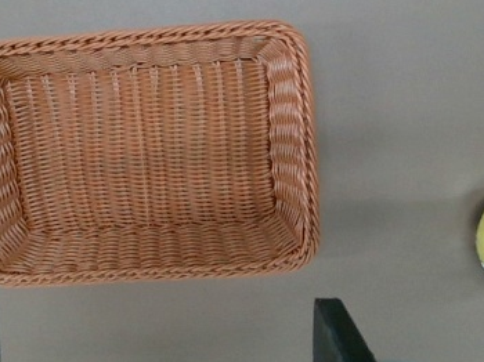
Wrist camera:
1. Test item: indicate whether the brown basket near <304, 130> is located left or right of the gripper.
Right
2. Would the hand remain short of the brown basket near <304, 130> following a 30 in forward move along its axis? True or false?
False
